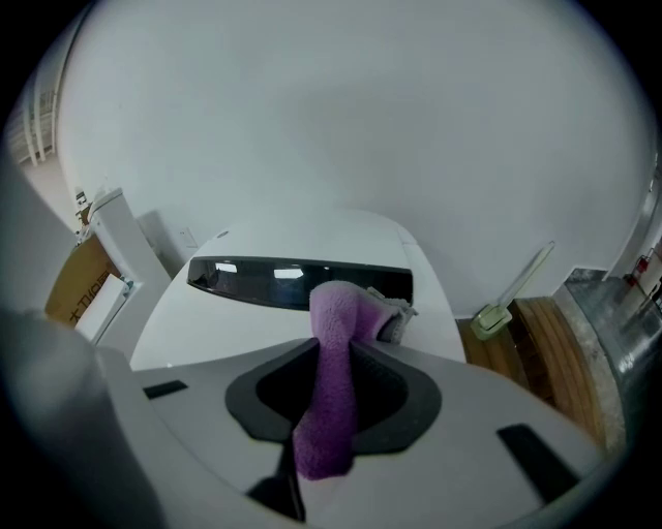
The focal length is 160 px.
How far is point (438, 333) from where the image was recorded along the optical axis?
117 millimetres

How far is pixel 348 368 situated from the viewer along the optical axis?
89 mm

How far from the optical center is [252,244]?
191 millimetres

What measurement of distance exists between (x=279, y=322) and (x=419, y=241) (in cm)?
34.2

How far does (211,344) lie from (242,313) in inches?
1.83

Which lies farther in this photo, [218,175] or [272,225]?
[218,175]

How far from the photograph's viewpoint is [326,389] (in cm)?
8.1

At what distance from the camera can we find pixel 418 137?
8.32 inches

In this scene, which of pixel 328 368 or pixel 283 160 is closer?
pixel 328 368

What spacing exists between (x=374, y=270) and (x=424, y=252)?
282mm

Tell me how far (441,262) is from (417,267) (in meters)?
0.277

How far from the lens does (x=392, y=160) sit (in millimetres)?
246

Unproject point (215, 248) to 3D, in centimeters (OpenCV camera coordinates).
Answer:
(-17.0, -2.0, 19.7)

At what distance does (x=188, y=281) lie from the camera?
17.8 cm

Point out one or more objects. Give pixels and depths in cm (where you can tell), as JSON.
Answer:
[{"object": "cloth", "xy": [334, 383], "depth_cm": 8.3}, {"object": "dark strip", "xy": [295, 276], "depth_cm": 15.2}, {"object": "toilet brush", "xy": [502, 301]}]

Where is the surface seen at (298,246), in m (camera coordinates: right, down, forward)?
(-0.040, -0.019, 0.179)

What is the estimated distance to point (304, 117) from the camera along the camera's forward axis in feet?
0.715

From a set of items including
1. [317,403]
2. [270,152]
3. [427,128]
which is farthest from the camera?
[270,152]
